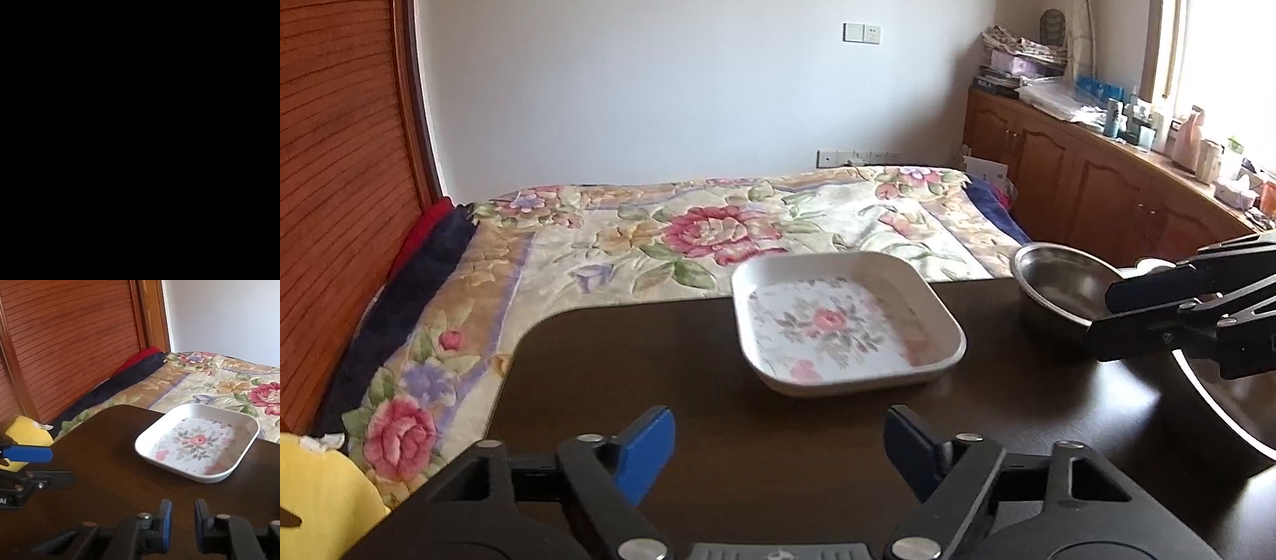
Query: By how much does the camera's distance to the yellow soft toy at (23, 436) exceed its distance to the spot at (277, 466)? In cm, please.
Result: Just about 37.7 cm.
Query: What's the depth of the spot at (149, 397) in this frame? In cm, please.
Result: Around 99.4 cm.
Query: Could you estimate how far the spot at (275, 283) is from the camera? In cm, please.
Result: Maybe 144.9 cm.
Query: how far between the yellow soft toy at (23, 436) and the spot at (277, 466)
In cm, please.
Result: It's about 62.5 cm.
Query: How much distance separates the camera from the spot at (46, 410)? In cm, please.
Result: Roughly 94.9 cm.
